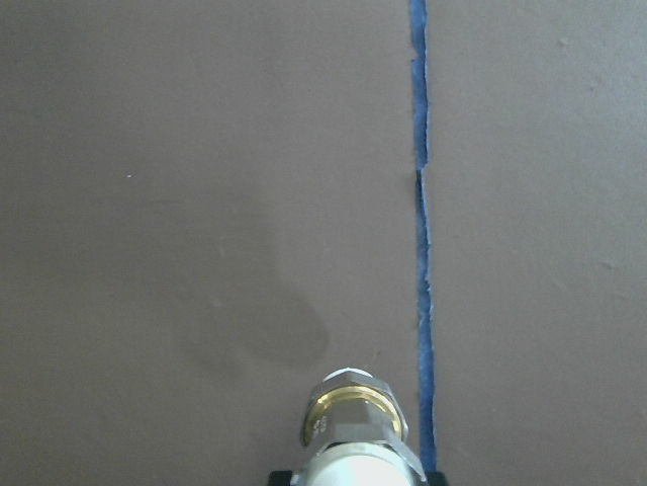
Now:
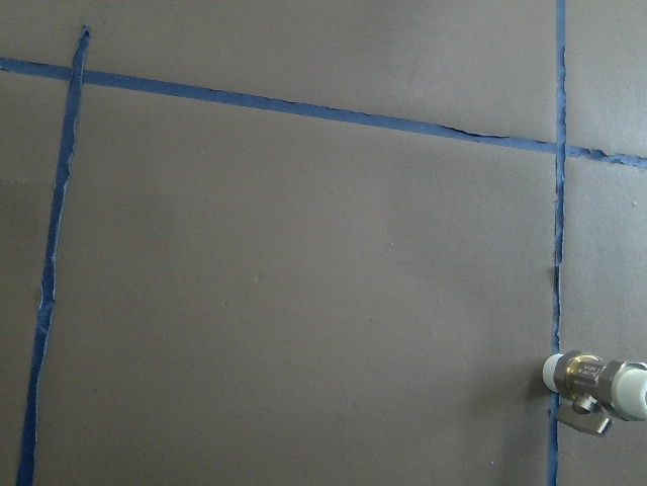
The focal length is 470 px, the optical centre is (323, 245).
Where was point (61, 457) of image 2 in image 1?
out of view
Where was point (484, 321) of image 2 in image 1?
[300, 273]
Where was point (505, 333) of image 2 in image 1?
[338, 287]
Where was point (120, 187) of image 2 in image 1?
out of view
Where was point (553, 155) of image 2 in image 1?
out of view
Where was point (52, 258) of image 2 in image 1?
out of view
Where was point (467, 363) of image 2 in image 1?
[278, 339]
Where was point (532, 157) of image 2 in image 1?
out of view
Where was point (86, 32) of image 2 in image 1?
out of view
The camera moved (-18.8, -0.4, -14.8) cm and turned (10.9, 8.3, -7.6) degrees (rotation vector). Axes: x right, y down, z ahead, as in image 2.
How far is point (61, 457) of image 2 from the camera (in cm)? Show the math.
Same point in image 1: out of view, so can't triangulate
Depth by eye ≈ 31.3 cm
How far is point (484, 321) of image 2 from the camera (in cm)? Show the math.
Same point in image 1: (300, 273)
Lens distortion: small
With the camera's turn undone = (300, 273) rotated by (-10.9, -8.3, 7.6) degrees = (219, 358)
Parallax in x = 219 - 484 = -265 px
Pixels from centre = 219 - 323 = -104 px
Depth = (focal length · move right - pixels from centre · move ahead) / parallax = (470 · (-18.8) - (-104) · (-14.8)) / (-265) = (-8836 - 1539.2) / (-265) = -10375.2 / (-265) = 39.2 cm
